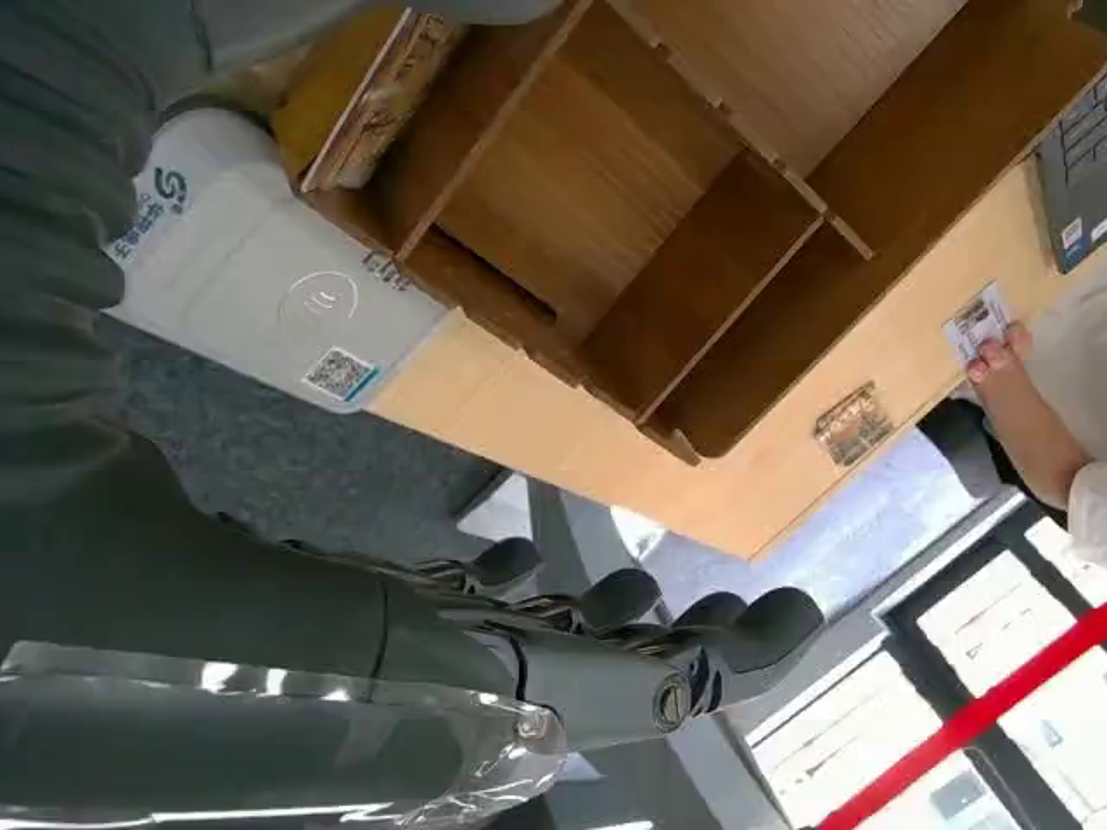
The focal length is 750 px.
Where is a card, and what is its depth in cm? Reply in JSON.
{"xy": [974, 320], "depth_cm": 57.8}
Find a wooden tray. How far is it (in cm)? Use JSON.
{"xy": [616, 223], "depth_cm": 28.7}
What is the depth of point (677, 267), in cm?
28.5
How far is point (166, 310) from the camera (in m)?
0.264
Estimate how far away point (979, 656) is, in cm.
330.7
